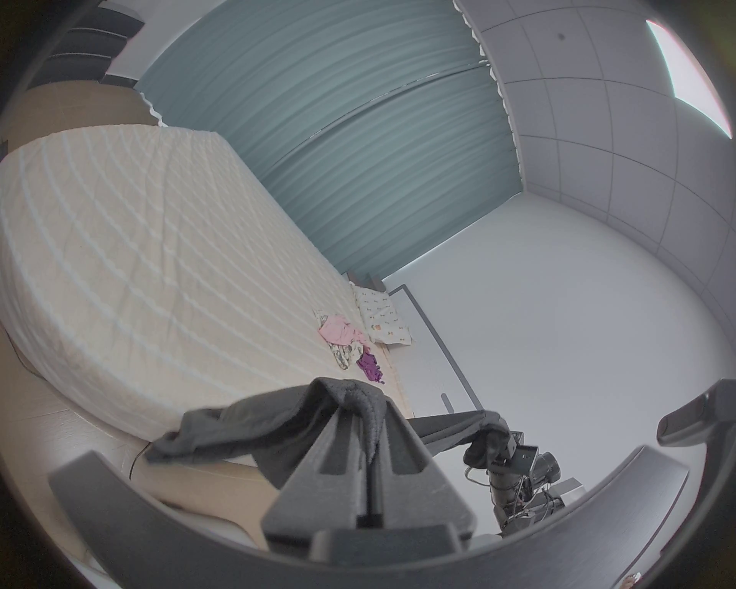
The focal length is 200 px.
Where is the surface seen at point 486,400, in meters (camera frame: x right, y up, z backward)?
(0.749, -0.666, -1.047)

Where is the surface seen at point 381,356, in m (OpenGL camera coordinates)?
(0.113, -0.476, -1.499)

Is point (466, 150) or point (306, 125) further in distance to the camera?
point (466, 150)

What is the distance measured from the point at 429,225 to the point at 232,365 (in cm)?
219.5

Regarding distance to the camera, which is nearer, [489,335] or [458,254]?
[489,335]

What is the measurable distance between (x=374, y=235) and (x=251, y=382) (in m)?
1.857

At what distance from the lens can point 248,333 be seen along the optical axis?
48.2 cm

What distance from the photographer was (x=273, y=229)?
100.6cm

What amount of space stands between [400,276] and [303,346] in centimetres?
169.7

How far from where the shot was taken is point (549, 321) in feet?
3.602

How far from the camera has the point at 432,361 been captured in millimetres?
1416

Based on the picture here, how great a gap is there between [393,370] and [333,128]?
2.038m

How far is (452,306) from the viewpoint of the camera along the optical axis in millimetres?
1644

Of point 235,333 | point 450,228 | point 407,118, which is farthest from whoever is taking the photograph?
point 450,228

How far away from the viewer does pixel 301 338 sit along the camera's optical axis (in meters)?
0.704

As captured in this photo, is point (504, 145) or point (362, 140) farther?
point (504, 145)

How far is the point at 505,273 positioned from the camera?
1.541m

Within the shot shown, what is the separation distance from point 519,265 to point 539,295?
0.373 meters

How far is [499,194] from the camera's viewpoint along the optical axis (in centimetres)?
201.7

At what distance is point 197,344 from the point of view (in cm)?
32.3

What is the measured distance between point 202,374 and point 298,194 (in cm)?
169.5

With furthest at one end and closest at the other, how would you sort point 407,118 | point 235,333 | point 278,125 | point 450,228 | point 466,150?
point 450,228
point 466,150
point 407,118
point 278,125
point 235,333

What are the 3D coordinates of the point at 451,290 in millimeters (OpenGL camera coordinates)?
(776, 37, -1747)
